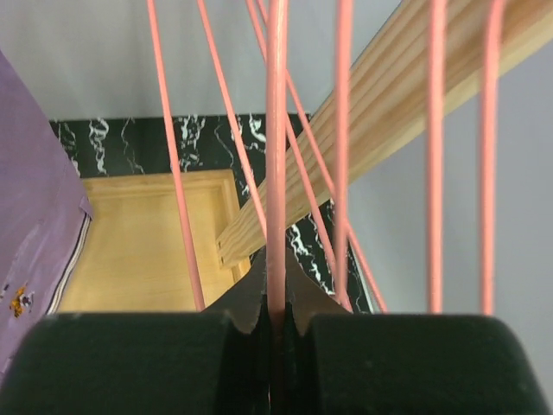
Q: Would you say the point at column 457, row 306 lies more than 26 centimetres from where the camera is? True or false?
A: true
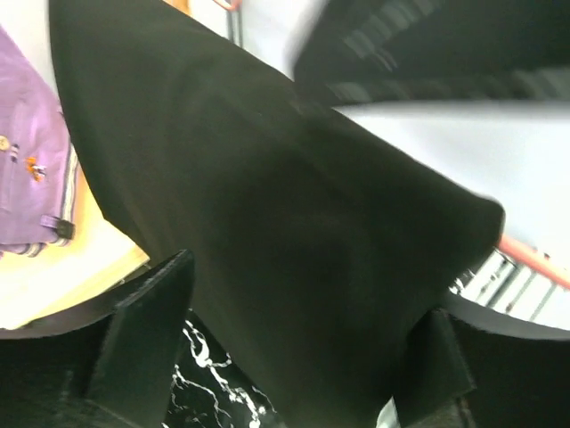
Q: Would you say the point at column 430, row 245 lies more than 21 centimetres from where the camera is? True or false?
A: false
